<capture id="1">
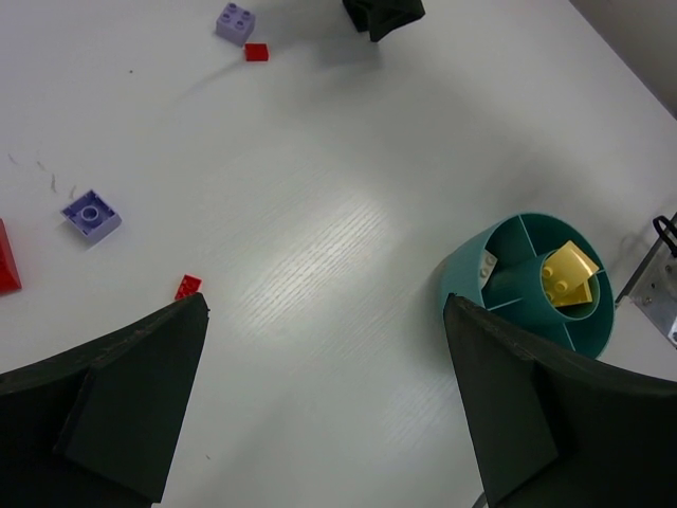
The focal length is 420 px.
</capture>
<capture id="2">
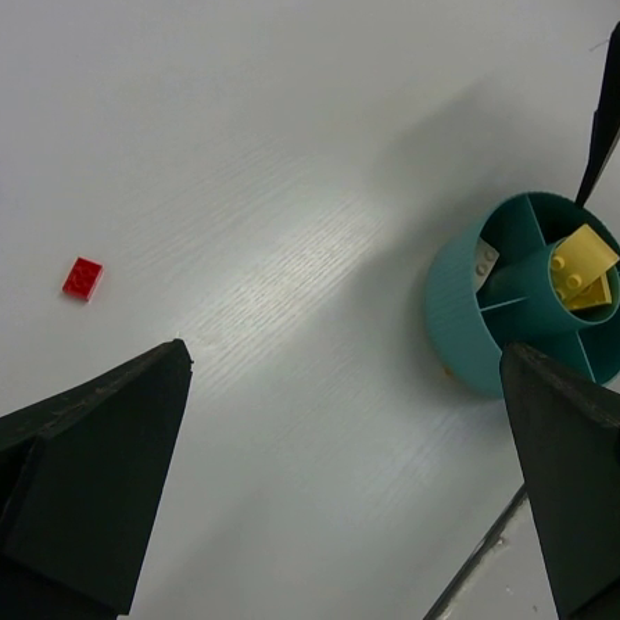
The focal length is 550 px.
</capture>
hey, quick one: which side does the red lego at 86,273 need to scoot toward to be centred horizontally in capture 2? Right.
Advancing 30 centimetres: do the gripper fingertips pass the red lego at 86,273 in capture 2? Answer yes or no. Yes.
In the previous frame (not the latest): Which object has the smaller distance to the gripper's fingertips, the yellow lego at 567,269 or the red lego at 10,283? The yellow lego.
